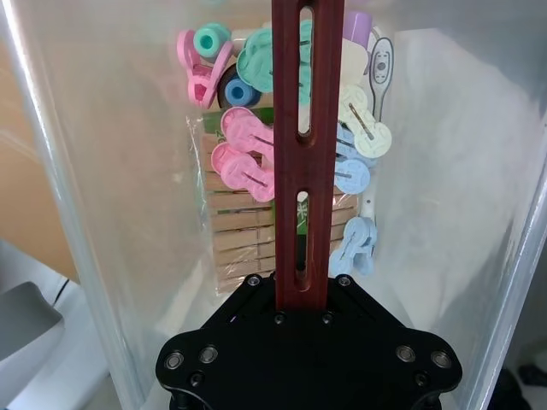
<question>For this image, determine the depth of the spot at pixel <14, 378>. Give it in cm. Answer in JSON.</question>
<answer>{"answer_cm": 48.0}</answer>
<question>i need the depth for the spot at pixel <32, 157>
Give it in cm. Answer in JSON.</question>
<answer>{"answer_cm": 44.2}</answer>
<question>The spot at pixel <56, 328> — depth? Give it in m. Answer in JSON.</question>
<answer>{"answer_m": 0.509}</answer>
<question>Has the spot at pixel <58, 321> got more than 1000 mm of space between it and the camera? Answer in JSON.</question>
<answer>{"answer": false}</answer>
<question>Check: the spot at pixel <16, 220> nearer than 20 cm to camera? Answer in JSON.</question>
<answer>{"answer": false}</answer>
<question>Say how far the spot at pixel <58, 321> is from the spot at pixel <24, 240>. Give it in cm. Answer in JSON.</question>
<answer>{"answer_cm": 14.1}</answer>
